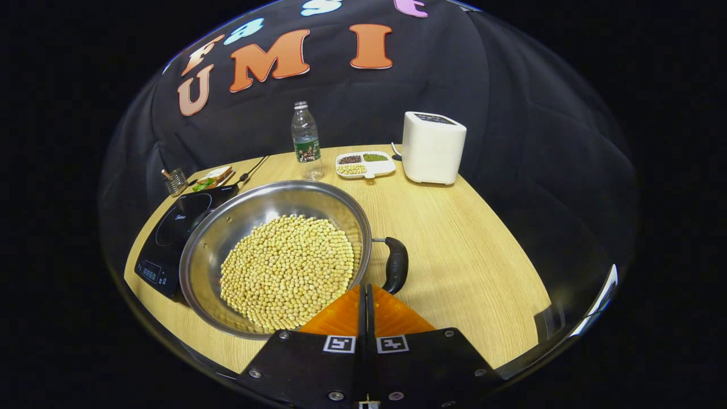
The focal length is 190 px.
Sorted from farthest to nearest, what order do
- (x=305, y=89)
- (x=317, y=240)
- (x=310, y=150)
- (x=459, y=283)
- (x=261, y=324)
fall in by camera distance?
(x=305, y=89)
(x=310, y=150)
(x=317, y=240)
(x=459, y=283)
(x=261, y=324)

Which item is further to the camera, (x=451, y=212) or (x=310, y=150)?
(x=310, y=150)

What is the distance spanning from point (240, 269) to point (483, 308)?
0.339 m

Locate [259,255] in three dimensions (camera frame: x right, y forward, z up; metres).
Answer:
(-0.158, 0.232, -0.080)

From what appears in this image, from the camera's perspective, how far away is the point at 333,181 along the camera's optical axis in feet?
1.458

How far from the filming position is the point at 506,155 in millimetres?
540

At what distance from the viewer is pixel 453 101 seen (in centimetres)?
56.3

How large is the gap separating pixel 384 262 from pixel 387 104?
0.666 metres

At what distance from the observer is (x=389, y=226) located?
30.6 cm

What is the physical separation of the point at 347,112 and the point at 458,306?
74.6 cm

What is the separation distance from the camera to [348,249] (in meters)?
0.240

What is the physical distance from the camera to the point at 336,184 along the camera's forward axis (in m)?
0.430

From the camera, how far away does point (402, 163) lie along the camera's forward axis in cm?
50.0

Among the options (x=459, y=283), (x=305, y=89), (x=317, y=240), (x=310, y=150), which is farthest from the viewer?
(x=305, y=89)

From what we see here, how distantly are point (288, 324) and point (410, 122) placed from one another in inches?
17.63

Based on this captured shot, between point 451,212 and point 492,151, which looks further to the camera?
point 492,151

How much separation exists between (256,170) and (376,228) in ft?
1.641

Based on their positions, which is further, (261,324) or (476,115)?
(476,115)

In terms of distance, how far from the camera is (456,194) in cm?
37.6

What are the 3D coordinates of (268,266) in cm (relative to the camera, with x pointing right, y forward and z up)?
(-13.6, 22.0, -9.2)

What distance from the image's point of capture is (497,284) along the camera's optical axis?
18.7 cm

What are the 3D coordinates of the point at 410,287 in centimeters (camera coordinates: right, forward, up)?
(5.8, 20.7, -11.3)

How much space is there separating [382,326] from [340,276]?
0.136 m
